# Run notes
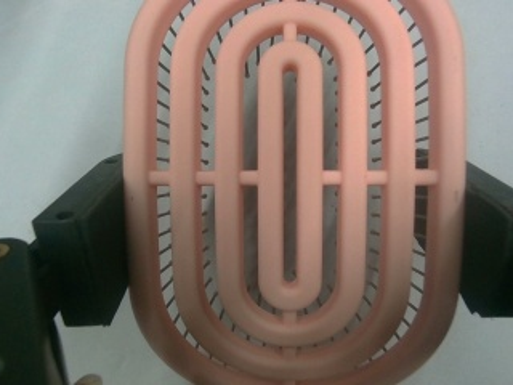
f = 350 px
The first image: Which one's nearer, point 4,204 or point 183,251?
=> point 183,251
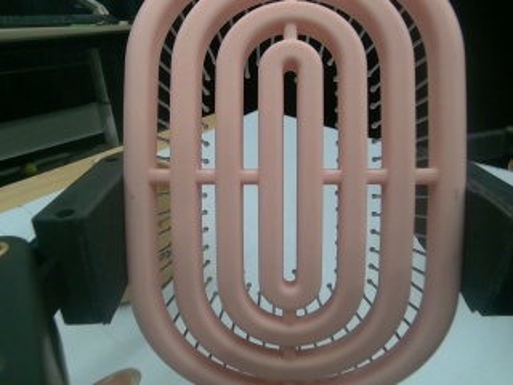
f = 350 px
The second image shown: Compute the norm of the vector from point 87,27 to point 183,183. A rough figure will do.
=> approximately 143 cm
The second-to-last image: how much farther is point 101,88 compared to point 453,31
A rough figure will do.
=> approximately 6 cm
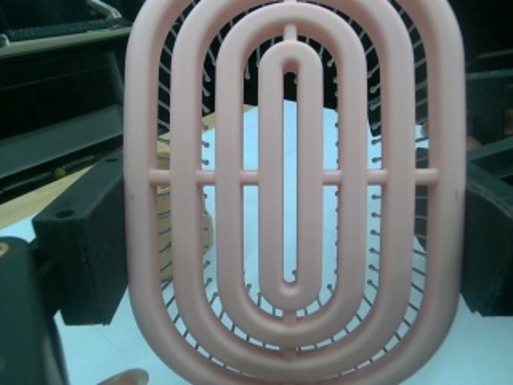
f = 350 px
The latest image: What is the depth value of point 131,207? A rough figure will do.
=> approximately 8 cm
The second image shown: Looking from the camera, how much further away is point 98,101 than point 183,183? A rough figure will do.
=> approximately 161 cm
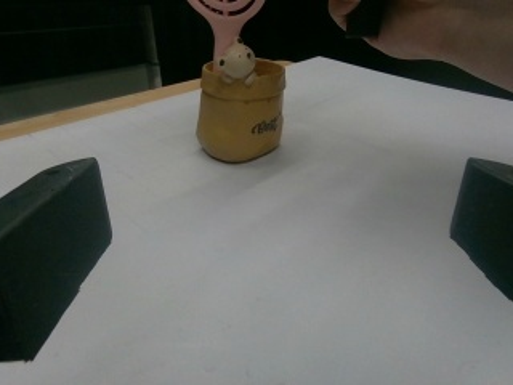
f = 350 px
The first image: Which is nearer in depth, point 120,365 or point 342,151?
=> point 342,151
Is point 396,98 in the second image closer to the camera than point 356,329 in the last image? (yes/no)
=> yes
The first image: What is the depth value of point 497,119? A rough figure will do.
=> approximately 12 cm
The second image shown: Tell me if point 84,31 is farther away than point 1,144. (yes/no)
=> no
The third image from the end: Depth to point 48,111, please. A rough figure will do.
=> approximately 158 cm
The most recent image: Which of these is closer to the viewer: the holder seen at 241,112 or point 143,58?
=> the holder seen at 241,112
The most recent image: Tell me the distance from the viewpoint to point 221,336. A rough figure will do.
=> approximately 18 cm
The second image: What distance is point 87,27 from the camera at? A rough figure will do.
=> approximately 124 cm
